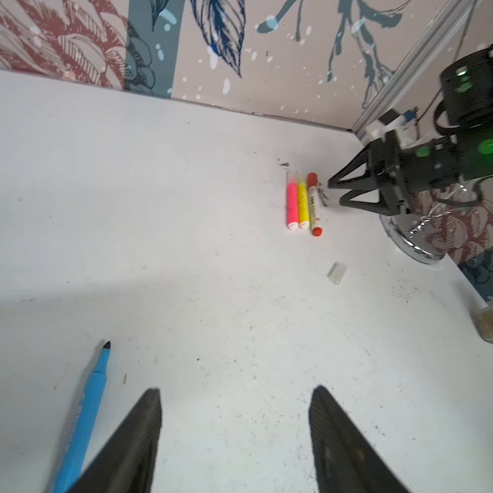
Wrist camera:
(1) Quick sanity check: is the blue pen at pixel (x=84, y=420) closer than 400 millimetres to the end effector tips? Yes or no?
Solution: yes
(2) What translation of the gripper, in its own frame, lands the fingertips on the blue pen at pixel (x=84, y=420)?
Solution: left by 111 millimetres, down by 115 millimetres, forward by 64 millimetres
